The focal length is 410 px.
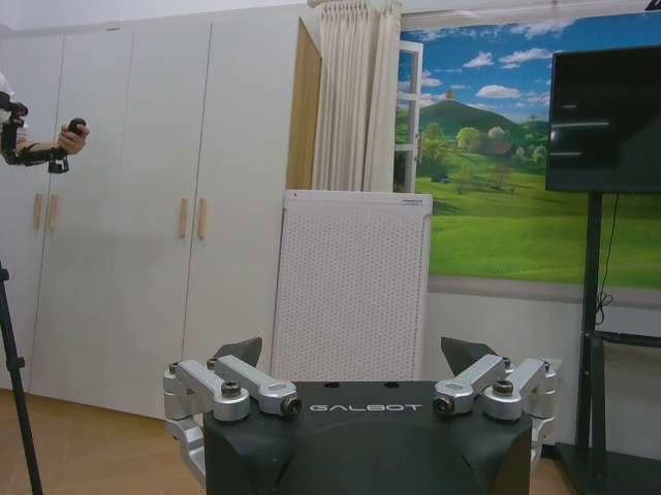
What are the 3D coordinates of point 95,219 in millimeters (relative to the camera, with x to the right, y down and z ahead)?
(-1067, -158, 1815)

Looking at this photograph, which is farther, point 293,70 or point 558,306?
point 558,306

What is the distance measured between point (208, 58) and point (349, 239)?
3.296 feet

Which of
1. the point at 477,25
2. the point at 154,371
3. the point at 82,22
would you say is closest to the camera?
the point at 154,371

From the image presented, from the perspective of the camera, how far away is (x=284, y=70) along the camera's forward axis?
163.2cm

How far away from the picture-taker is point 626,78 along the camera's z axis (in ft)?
5.094

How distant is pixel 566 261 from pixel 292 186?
125.7cm

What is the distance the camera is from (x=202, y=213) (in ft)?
5.546

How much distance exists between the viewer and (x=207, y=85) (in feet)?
5.610

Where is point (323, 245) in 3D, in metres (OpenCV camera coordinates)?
(-0.031, -0.030, 1.521)

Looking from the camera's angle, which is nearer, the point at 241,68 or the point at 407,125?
the point at 241,68

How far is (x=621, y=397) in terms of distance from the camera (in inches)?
68.08

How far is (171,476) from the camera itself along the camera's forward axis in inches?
55.78

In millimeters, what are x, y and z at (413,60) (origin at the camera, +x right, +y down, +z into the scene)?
(405, -966, 2006)

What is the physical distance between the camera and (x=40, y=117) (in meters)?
1.911

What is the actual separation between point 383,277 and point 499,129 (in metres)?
0.999

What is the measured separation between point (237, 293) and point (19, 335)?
1.095 metres

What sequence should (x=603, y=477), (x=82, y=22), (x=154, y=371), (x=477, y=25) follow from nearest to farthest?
(x=603, y=477) < (x=154, y=371) < (x=477, y=25) < (x=82, y=22)

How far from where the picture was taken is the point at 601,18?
5.922ft

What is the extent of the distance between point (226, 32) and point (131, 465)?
1.749 metres

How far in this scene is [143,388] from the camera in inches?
68.03

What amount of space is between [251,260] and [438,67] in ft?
4.304

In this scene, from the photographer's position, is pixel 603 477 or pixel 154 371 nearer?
pixel 603 477
